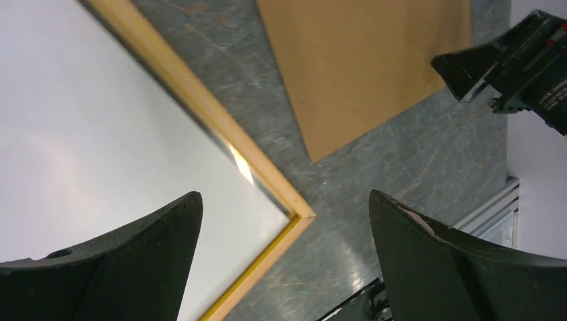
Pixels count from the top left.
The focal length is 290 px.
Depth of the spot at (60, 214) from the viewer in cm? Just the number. 23.1
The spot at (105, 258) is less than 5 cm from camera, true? no
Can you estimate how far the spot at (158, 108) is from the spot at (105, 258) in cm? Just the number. 20.2
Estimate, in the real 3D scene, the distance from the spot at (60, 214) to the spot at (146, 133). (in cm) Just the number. 9.2
